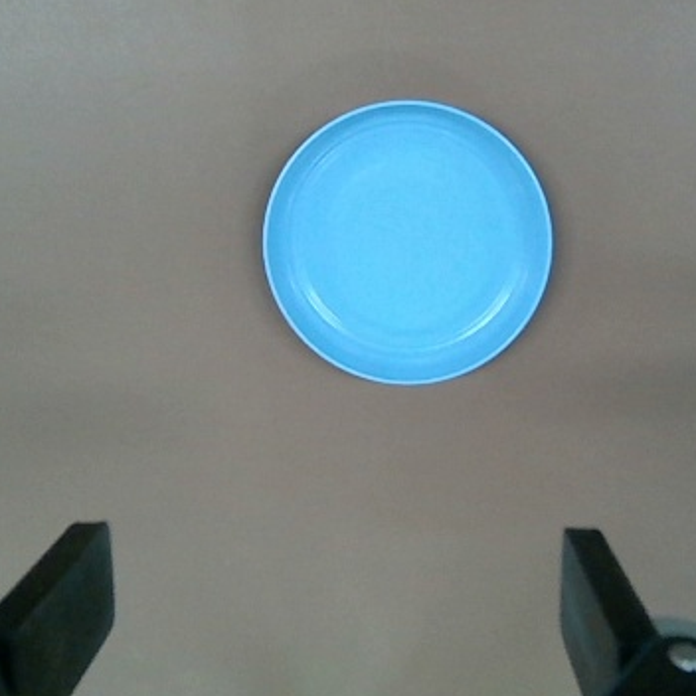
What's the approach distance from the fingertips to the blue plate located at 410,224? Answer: To be level with the blue plate located at 410,224, the gripper must still advance 38.2 cm.
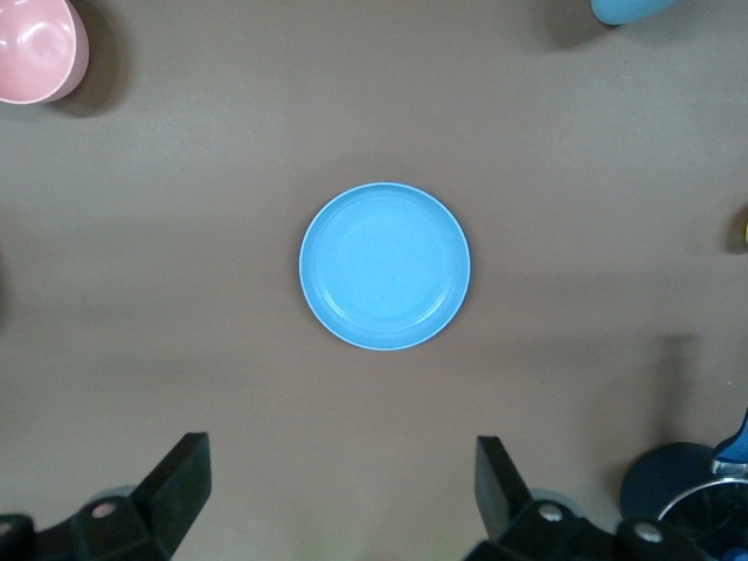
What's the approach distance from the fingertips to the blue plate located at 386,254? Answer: To be level with the blue plate located at 386,254, the gripper must still advance 38.1 cm.
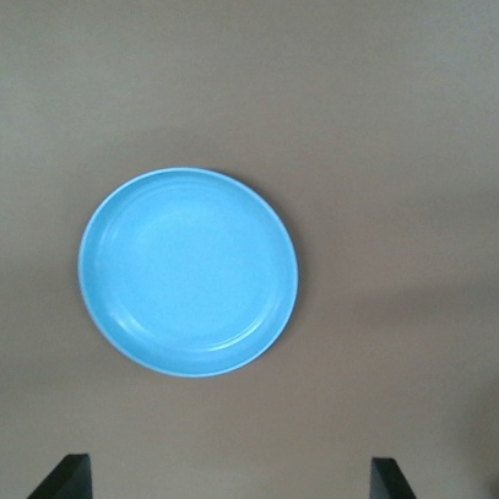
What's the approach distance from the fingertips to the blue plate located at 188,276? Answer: To be level with the blue plate located at 188,276, the gripper must still advance 29.0 cm.
